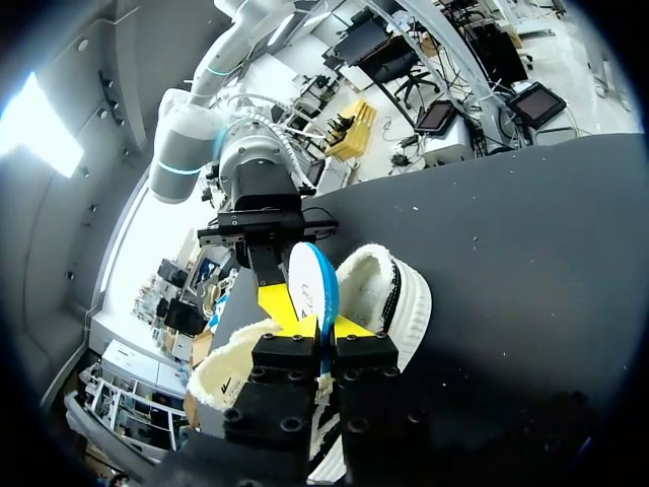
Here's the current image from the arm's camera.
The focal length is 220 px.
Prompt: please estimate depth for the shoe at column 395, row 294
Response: around 0.11m

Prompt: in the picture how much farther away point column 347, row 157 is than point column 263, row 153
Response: around 1.93m

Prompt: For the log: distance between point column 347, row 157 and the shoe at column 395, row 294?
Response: around 2.23m

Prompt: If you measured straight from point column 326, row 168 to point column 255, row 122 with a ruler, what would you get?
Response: around 1.57m

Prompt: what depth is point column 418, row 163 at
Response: around 1.35m

